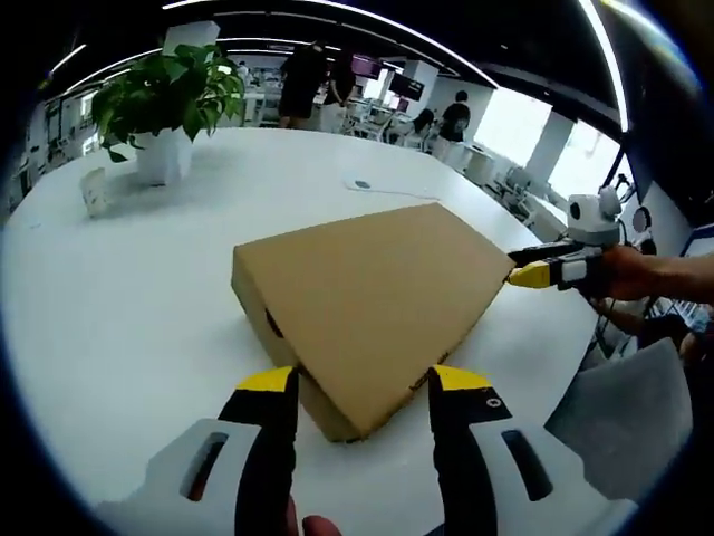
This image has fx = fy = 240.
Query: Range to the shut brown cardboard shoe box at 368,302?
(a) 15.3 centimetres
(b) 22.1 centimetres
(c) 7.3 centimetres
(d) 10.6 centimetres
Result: a
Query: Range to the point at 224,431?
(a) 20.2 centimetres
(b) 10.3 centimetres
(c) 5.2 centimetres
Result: c
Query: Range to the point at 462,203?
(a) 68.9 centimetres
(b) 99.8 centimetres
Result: a
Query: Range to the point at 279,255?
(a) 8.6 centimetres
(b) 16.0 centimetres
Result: b
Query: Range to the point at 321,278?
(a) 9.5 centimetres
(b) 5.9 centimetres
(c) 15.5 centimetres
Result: c
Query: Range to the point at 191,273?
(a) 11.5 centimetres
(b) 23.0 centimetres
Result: b
